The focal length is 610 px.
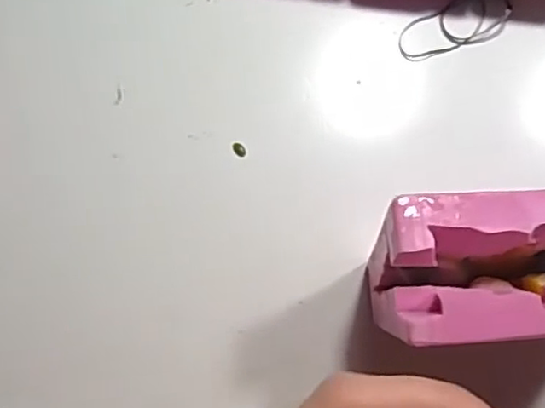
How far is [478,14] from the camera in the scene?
25.9 cm

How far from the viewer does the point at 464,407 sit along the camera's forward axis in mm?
150

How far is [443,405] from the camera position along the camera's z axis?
0.149m

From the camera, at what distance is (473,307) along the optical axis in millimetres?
167

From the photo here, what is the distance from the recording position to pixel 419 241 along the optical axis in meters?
0.171

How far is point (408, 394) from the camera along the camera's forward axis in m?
0.148

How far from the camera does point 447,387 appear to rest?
15.3cm

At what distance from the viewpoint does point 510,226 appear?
17.2 centimetres
